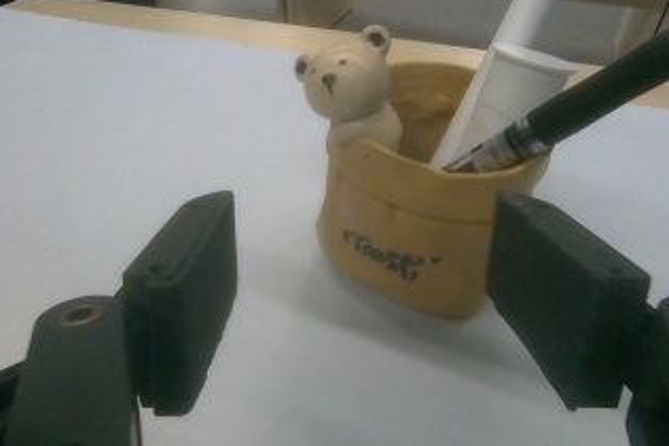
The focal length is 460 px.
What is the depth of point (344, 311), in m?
0.19
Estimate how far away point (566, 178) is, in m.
0.25
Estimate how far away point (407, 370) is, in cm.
17.3
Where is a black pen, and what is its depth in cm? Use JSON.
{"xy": [665, 56], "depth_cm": 11.5}
